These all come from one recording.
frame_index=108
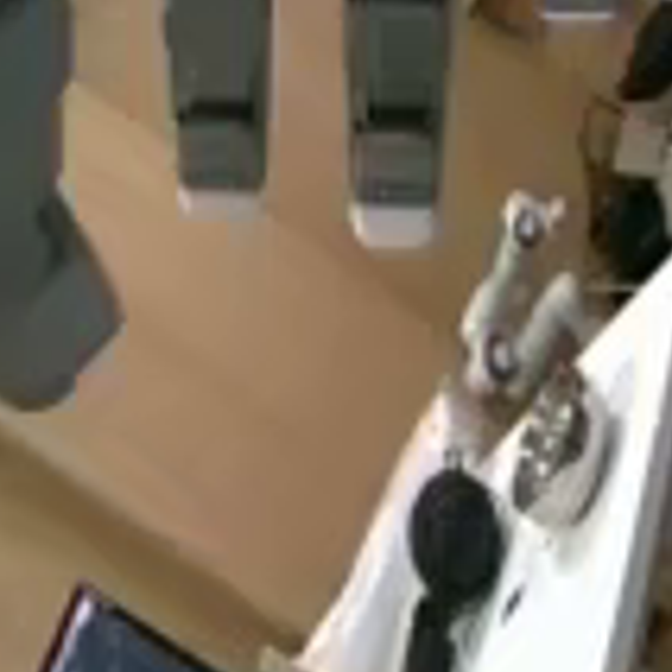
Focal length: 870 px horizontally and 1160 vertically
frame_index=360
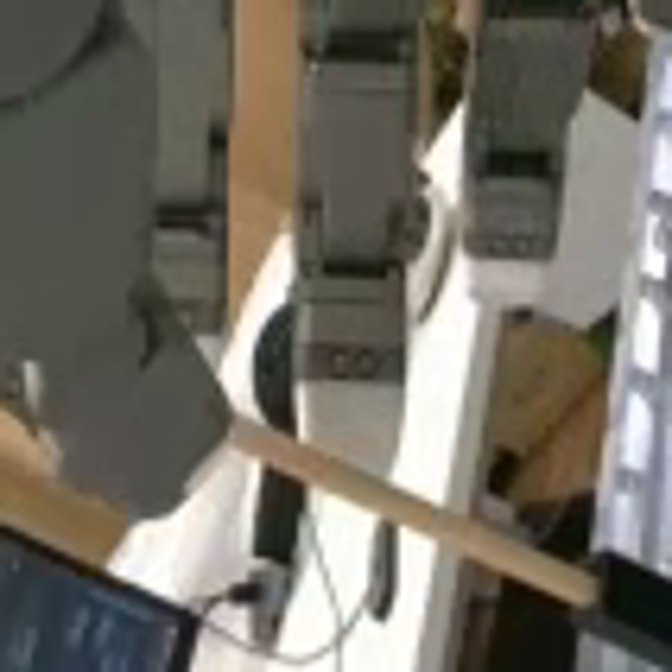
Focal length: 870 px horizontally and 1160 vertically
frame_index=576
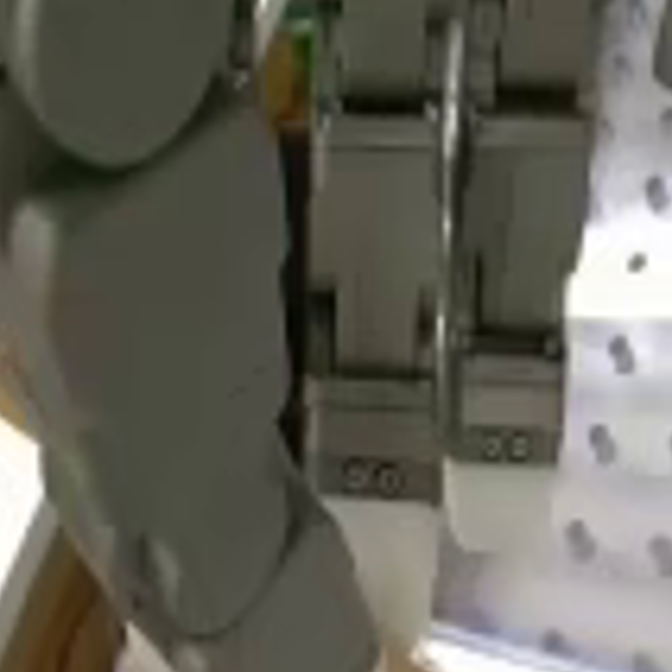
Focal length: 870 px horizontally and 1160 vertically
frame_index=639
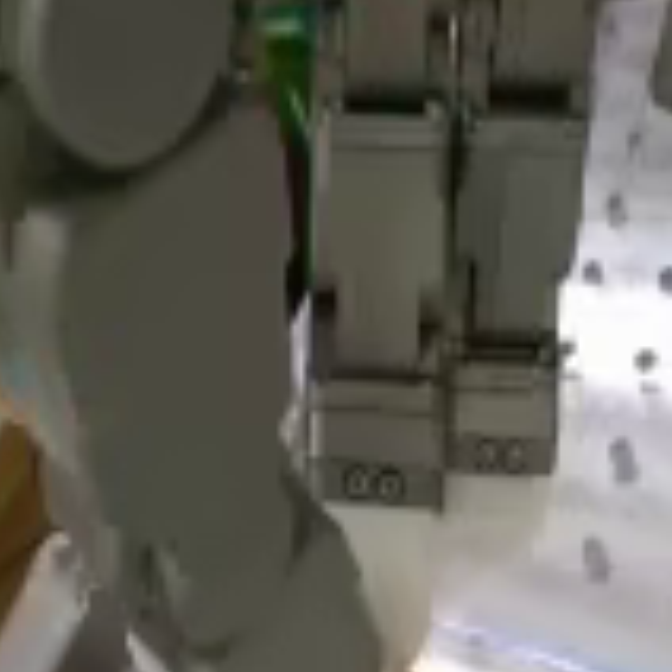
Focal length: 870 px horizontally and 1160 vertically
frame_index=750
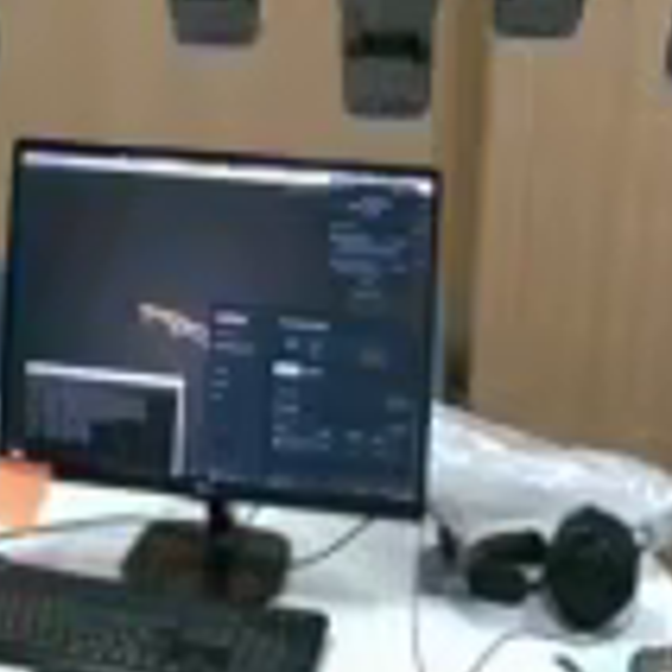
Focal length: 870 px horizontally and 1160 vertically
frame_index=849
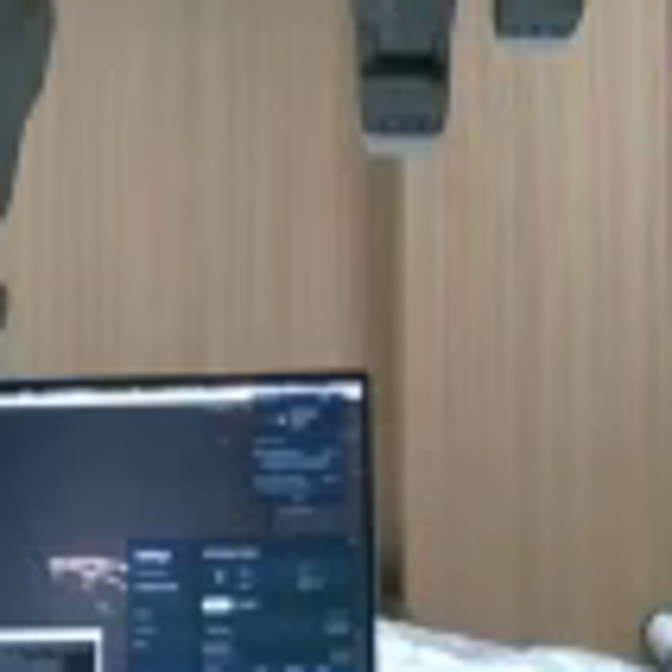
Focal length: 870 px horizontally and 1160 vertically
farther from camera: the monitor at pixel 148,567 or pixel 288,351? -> pixel 288,351
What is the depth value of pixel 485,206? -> 262 cm
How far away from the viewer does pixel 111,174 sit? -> 271 cm
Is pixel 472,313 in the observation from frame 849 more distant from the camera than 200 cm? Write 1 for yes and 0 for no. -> 1
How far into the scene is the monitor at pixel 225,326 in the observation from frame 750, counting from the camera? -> 109 cm
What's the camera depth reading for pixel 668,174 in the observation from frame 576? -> 30 cm
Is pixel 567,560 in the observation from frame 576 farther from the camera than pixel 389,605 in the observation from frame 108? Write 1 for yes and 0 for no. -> 0
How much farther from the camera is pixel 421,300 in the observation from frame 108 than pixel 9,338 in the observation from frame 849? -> 43 cm
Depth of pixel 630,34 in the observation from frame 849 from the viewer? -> 274 cm
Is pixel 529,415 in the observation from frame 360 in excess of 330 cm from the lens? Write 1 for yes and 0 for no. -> 0
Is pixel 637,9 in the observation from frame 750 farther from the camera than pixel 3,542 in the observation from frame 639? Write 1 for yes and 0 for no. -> 1
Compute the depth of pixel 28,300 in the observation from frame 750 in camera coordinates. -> 111 cm
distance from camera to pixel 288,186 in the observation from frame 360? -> 300 cm
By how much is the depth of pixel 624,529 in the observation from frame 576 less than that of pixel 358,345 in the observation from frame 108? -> 247 cm
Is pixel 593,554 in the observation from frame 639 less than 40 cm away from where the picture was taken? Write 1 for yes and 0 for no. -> 1
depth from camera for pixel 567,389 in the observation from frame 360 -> 194 cm
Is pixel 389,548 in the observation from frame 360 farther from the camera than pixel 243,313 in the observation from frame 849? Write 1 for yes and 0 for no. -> 0
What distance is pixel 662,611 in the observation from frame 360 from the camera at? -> 16 cm
